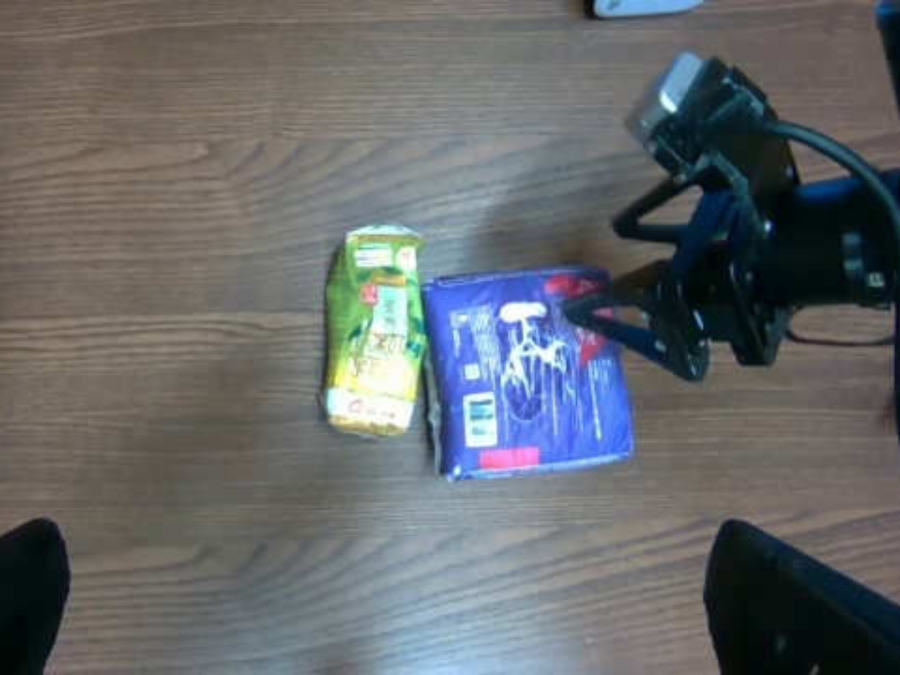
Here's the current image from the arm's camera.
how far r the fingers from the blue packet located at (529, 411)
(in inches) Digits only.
11.7
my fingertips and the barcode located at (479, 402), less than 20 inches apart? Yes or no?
Yes
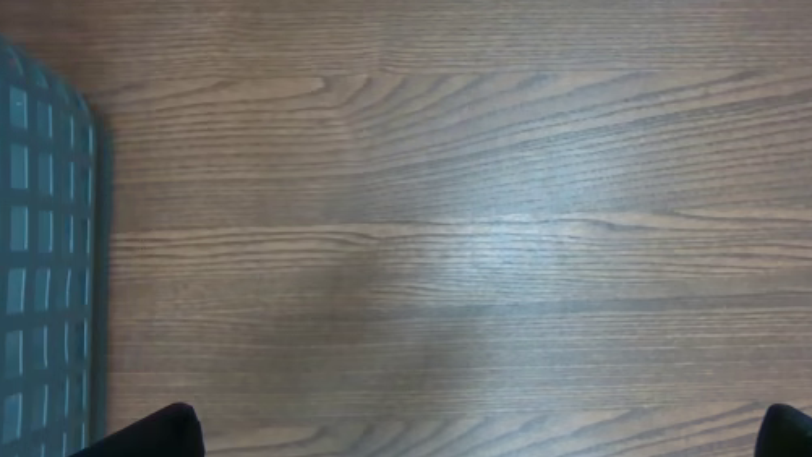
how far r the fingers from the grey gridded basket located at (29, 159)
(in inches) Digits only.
14.6
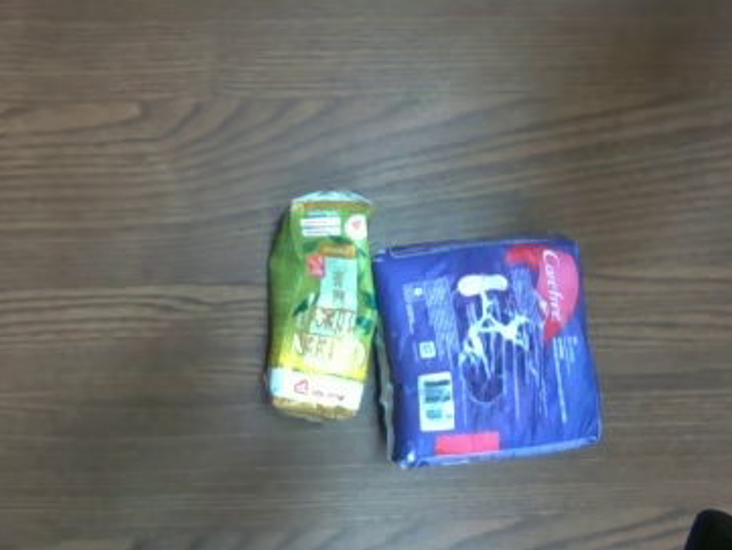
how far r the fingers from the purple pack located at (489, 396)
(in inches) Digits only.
11.7
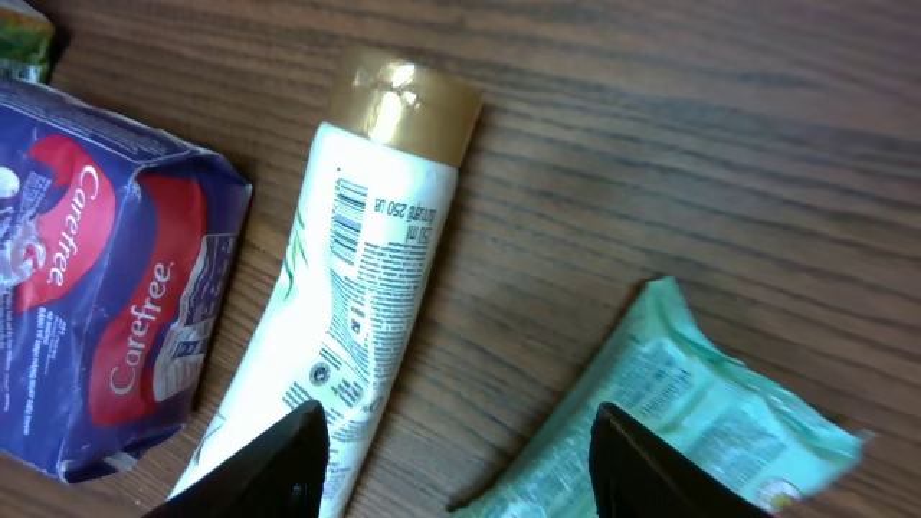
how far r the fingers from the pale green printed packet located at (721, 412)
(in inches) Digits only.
3.7
